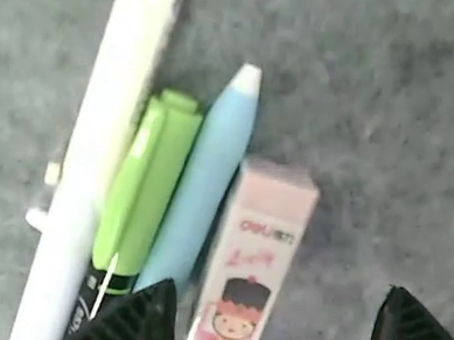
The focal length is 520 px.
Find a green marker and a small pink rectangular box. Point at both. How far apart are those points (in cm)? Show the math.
Green marker: at (145, 183), depth ≈ 12.1 cm
Small pink rectangular box: at (271, 200), depth ≈ 11.8 cm
Difference across the image ≈ 2.9 cm
Depth difference = 12.1 − 11.8 = 0.3 cm
Straight-line distance = √(difference across the image² + depth difference²) = √(2.9² + 0.3²) = 2.9 cm
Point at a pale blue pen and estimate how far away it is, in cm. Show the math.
Pixel: (219, 148)
Edge pixels: (165, 279), (254, 66)
Apparent size = √((254 − 165)² + (279 − 66)²) = 231 px
Physical size ≈ 5.6 cm
Distance = focal length × physical size ÷ apparent size = 520 × 5.6 ÷ 231 = 12.6 cm
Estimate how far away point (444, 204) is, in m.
0.138
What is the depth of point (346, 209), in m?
0.138
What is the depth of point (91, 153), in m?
0.122
